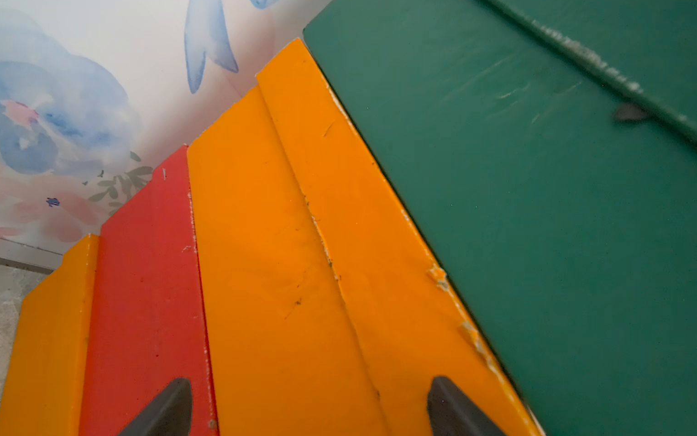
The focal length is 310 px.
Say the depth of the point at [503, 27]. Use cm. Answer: It's about 14.4 cm away.
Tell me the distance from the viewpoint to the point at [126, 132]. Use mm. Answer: The camera is 270 mm from the point at [126, 132].
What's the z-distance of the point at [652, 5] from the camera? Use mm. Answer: I'd estimate 119 mm.
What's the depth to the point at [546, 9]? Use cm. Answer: It's roughly 13.5 cm from the lens.
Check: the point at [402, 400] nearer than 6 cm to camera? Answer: no
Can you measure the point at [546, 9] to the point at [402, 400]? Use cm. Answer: Roughly 15.5 cm.
